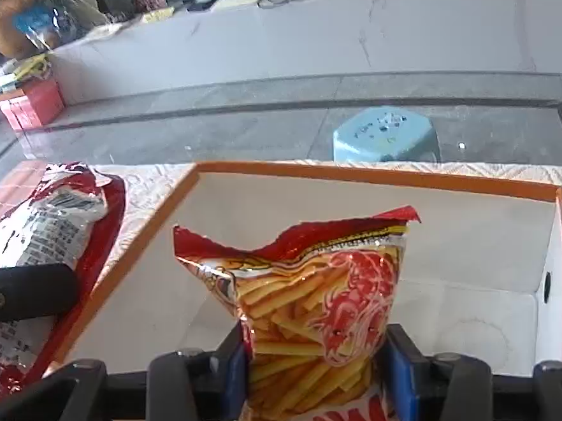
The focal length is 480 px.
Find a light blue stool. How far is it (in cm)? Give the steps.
Location: (386, 136)
Edges: (333, 136), (436, 133)
Apparent size = √((436 - 333)² + (136 - 133)²) = 103 px
Real size ≈ 24.2 cm
Depth = focal length × real size / apparent size = 480 × 24.2 / 103 = 112.8 cm
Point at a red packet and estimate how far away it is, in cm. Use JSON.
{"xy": [48, 251], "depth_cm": 16.1}
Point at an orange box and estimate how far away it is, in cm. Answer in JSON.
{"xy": [380, 174], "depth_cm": 34.8}
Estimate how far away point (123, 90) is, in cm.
194.7
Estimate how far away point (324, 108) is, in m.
1.55
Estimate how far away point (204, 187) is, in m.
0.41
